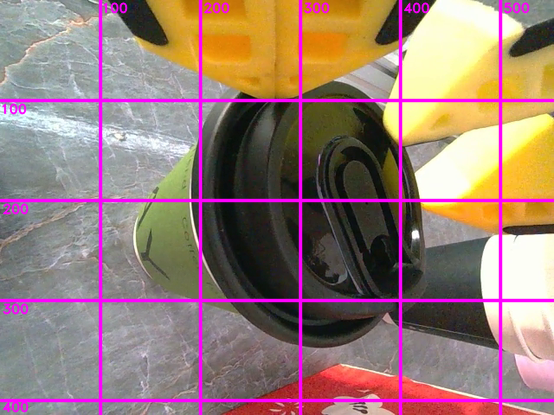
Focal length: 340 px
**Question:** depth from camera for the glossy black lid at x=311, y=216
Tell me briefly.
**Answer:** Its depth is about 0.093m.

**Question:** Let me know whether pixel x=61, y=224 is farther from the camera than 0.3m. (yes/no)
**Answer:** No.

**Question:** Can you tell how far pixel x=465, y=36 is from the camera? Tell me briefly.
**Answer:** 0.080m.

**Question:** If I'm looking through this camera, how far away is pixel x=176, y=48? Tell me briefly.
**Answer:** Close to 0.064m.

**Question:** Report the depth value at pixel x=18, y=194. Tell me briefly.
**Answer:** Its depth is about 0.151m.

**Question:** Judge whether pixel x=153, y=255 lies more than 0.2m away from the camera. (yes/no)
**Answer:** No.

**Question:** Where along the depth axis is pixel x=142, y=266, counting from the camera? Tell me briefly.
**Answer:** The camera is 0.178m from pixel x=142, y=266.

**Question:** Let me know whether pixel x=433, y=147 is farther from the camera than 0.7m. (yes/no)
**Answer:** No.

